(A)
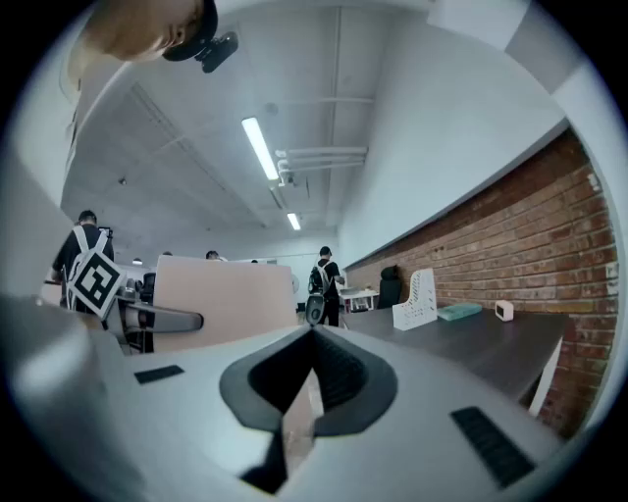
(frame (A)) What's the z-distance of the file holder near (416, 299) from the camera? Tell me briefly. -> It's roughly 2.2 feet from the lens.
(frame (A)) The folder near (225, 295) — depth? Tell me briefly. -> Estimated at 0.7 feet.
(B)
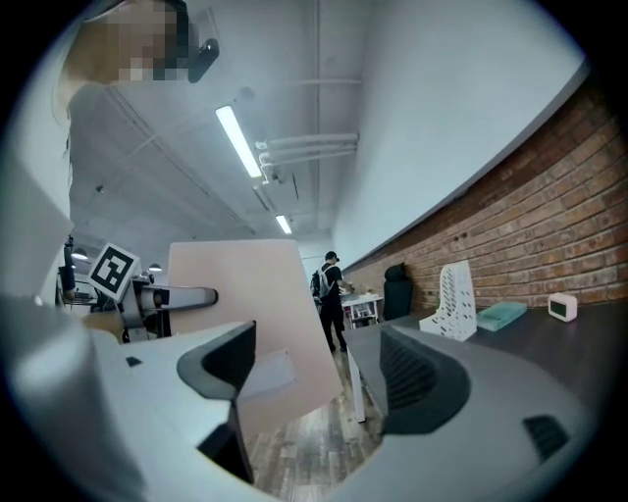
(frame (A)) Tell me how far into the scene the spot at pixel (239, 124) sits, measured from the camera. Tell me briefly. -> The camera is 5.6 feet from the spot at pixel (239, 124).
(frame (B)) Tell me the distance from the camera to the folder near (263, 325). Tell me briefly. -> Looks like 0.7 feet.
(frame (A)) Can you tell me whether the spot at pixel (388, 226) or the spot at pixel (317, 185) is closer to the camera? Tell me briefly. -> The spot at pixel (388, 226) is nearer.
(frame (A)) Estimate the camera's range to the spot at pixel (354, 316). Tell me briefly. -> The camera is 3.7 feet from the spot at pixel (354, 316).
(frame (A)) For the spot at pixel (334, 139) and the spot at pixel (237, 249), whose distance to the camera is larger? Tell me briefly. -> The spot at pixel (237, 249) is farther.
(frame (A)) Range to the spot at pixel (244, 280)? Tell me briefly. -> Roughly 0.8 feet.
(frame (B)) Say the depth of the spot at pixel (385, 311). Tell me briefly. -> Estimated at 4.9 feet.
